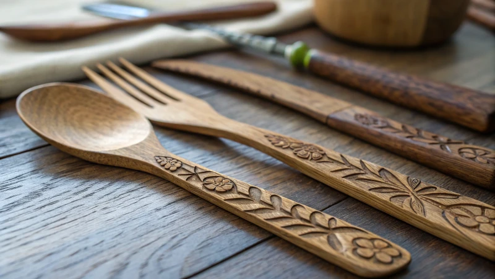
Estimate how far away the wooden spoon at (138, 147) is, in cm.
56.1
